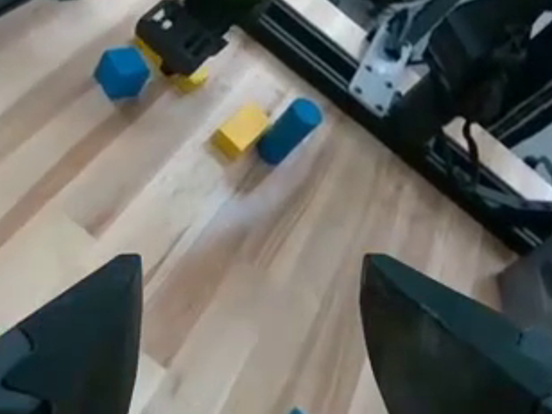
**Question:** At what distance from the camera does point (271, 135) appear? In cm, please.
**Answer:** Point (271, 135) sits about 53.0 centimetres away.

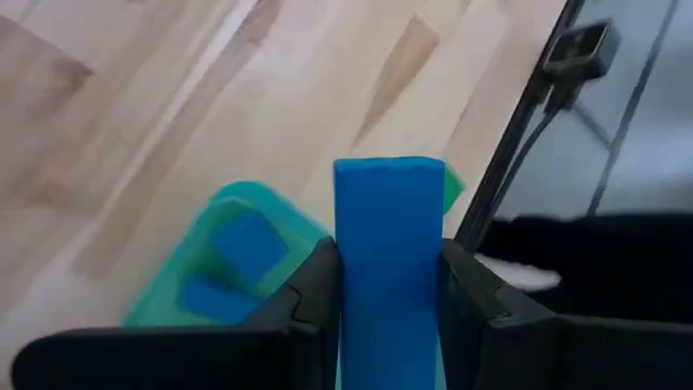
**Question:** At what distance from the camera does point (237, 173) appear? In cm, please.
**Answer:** Point (237, 173) sits about 22.5 centimetres away.

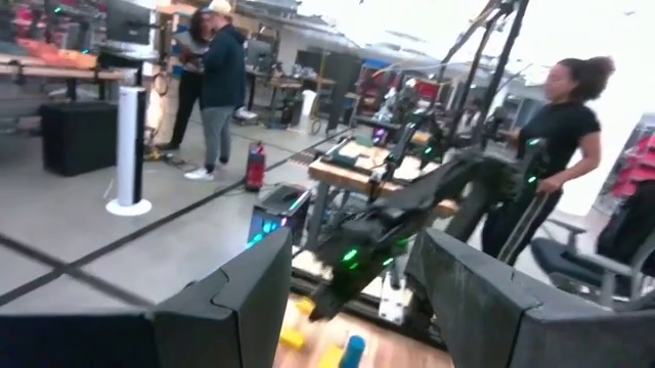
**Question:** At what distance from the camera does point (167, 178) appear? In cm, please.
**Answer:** Point (167, 178) sits about 327.0 centimetres away.

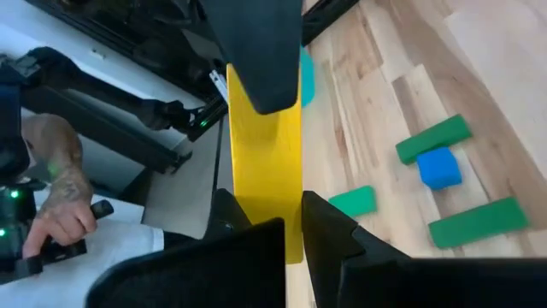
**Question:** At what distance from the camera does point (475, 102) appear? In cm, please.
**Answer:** Point (475, 102) sits about 29.8 centimetres away.

